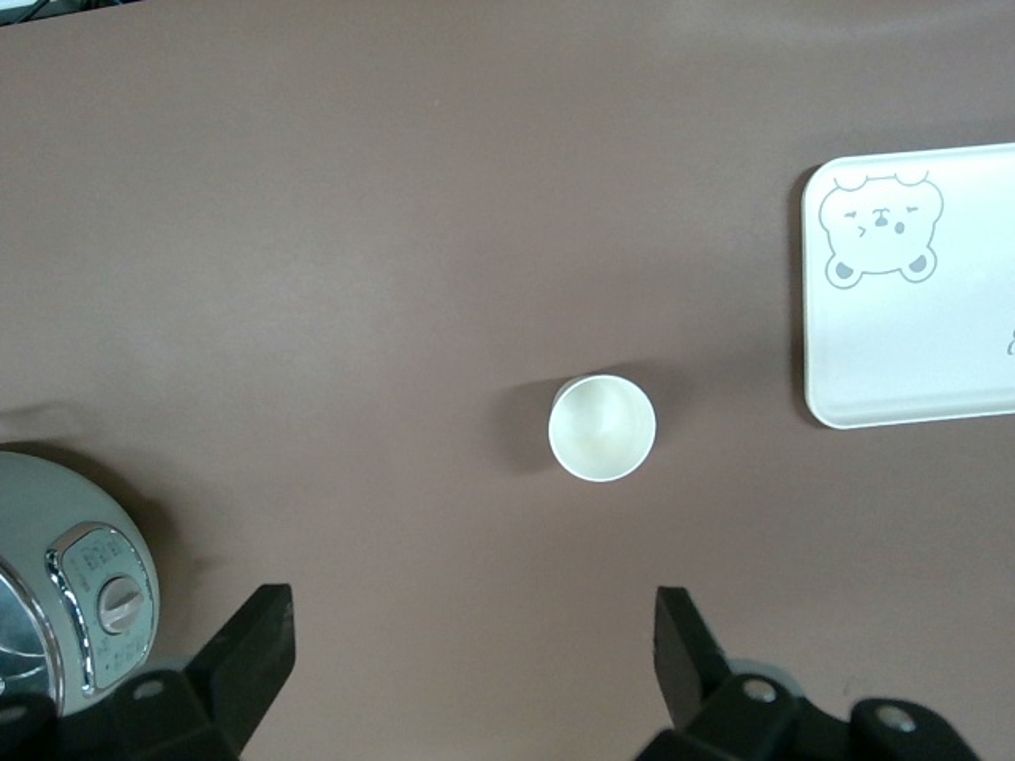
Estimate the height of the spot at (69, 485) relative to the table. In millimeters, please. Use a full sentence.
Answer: The spot at (69, 485) is 42 millimeters above the table.
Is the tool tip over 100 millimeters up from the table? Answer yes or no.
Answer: Yes
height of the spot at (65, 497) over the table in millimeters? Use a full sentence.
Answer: Measured up from the table, the spot at (65, 497) is at 57 millimeters.
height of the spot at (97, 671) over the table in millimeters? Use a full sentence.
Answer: The spot at (97, 671) is 104 millimeters above the table.
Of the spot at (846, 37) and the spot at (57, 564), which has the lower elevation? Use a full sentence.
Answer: The one that's lower is the spot at (846, 37).
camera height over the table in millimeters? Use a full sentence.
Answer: The lens's height over the table is 513 millimeters.
